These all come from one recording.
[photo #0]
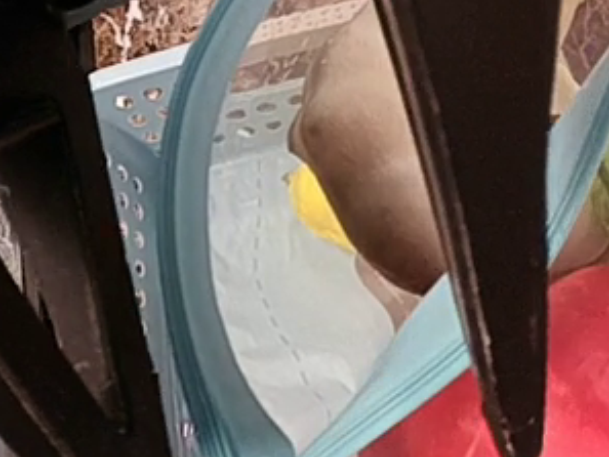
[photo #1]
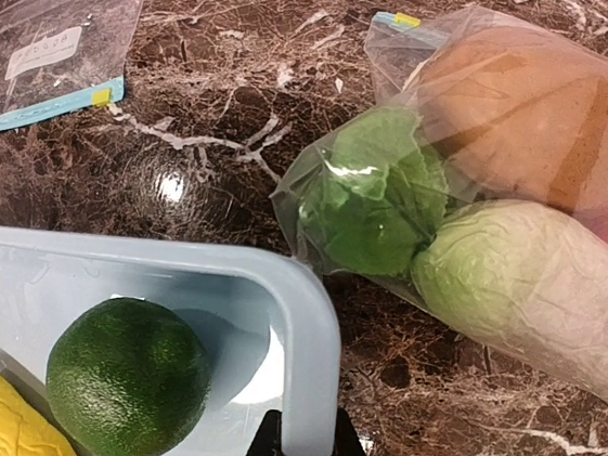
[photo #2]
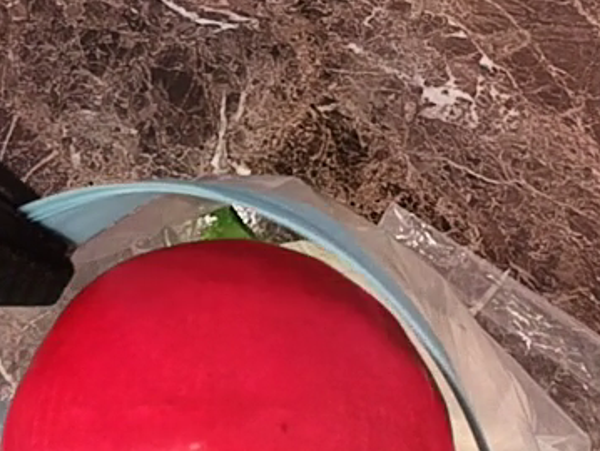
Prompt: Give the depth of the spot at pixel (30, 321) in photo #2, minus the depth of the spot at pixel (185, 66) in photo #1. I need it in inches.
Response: 3.0

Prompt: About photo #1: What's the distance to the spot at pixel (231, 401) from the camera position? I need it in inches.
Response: 5.6

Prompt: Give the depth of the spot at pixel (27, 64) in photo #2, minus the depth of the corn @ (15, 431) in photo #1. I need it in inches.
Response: 7.4

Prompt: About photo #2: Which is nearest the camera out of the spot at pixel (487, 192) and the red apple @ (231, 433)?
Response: red apple @ (231, 433)

